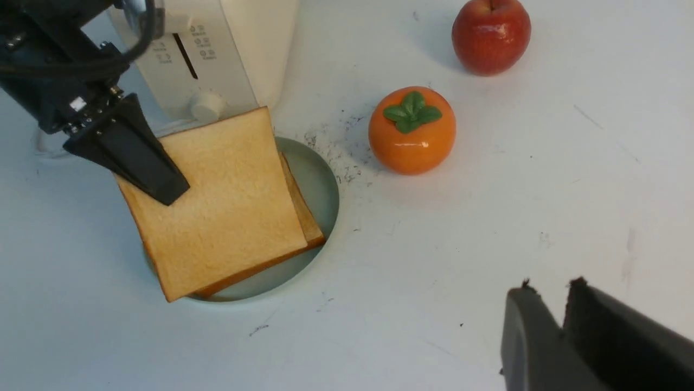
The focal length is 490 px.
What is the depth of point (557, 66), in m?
0.540
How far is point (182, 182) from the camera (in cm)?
35.9
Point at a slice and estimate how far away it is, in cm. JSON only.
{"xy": [227, 228], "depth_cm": 38.4}
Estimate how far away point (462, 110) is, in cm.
52.1
